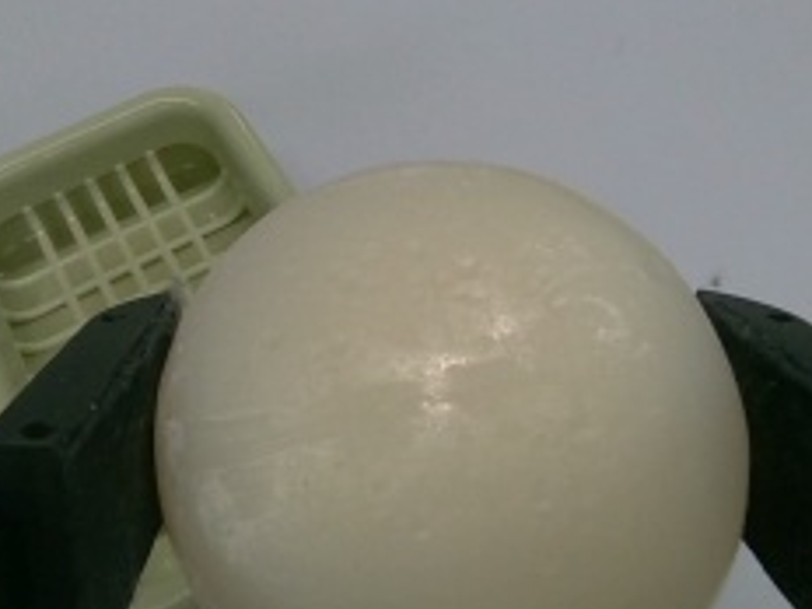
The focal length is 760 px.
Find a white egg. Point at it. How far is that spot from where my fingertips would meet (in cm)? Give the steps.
Where the fingertips would meet: pixel (418, 348), depth ≈ 11.4 cm
White egg: pixel (453, 421), depth ≈ 7.1 cm
Forward = object depth − fingertip depth = 7.1 − 11.4 = -4.3 cm
Right of the fingertips ≈ 0.0 cm
Down from the fingertips ≈ 0.4 cm
Straight-line distance = √(forward² + right² + down²) = √((-4.3)² + 0.0² + 0.4²) = 4.3 cm
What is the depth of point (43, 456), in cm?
6.5
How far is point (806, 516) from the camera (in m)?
0.076
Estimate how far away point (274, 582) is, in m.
0.070
